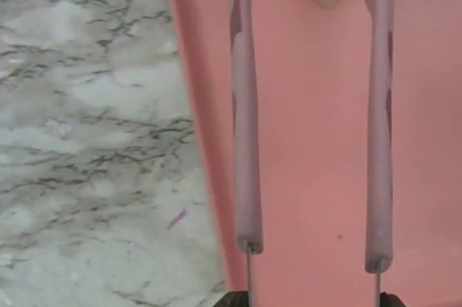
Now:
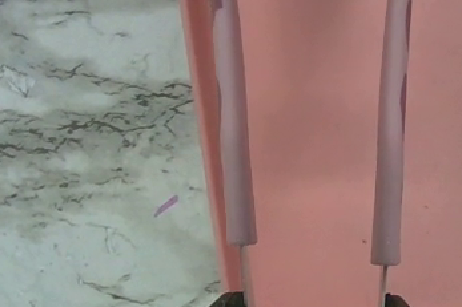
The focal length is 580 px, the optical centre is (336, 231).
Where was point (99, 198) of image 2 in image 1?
[122, 217]
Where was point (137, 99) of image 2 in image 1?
[150, 134]
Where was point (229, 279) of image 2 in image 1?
[232, 279]
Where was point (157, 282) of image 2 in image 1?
[172, 286]
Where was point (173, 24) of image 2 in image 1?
[175, 74]
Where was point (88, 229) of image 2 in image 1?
[114, 244]
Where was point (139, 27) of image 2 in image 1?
[149, 79]
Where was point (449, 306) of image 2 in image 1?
[418, 289]
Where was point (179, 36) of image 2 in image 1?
[180, 83]
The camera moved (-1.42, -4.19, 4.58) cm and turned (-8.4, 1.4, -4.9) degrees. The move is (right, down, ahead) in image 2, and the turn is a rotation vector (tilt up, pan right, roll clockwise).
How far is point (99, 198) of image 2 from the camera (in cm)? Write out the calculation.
Same point in image 1: (122, 217)
Lens distortion: small
Corrected for the turn = (122, 217) rotated by (8.4, -1.4, 4.9) degrees = (108, 111)
Parallax in y = 111 - 198 = -87 px
Pixels from centre = 111 - 231 = -120 px
Depth = (focal length × move down - pixels from centre × move ahead) / parallax = (580 × (-4.19) - (-120) × 4.58) / (-87) = (-2430.2 - (-549.6)) / (-87) = -1880.6 / (-87) = 21.6 cm
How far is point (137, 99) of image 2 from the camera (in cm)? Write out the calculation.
Same point in image 1: (150, 134)
Lens distortion: small
Corrected for the turn = (150, 134) rotated by (8.4, -1.4, 4.9) degrees = (140, 25)
Parallax in y = 25 - 99 = -74 px
Pixels from centre = 25 - 231 = -206 px
Depth = (focal length × move down - pixels from centre × move ahead) / parallax = (580 × (-4.19) - (-206) × 4.58) / (-74) = (-2430.2 - (-943.48)) / (-74) = -1486.72 / (-74) = 20.1 cm
